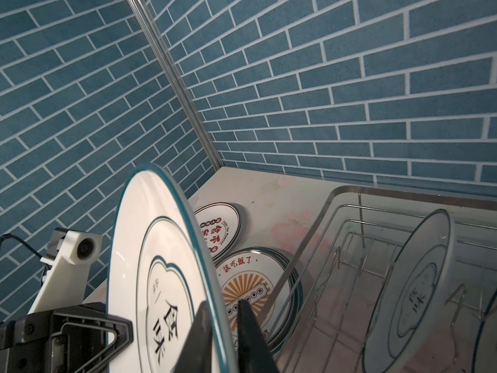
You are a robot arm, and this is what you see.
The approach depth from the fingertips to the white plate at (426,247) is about 12.7 centimetres.
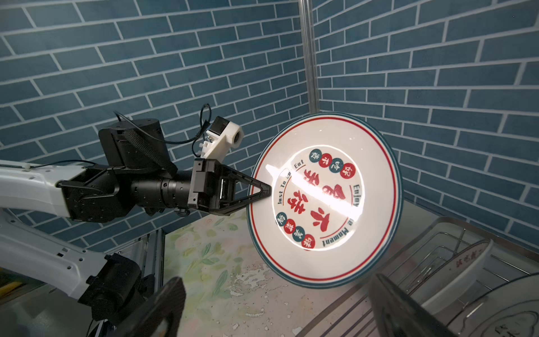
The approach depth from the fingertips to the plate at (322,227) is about 11.2 centimetres.
